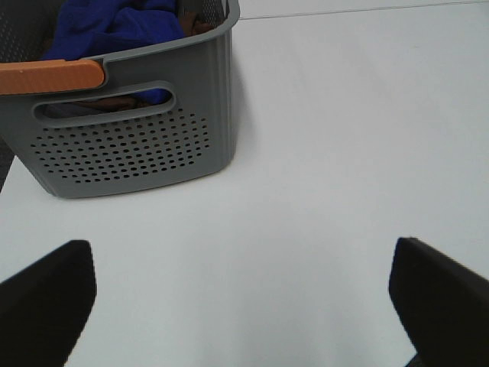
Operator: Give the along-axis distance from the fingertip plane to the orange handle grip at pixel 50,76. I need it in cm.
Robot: 19.8 centimetres
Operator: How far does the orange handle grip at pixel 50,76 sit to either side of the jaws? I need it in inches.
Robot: left 5.7 inches
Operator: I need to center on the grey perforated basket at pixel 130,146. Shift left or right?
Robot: left
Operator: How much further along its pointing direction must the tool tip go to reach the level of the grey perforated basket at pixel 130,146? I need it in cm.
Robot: 26.2 centimetres
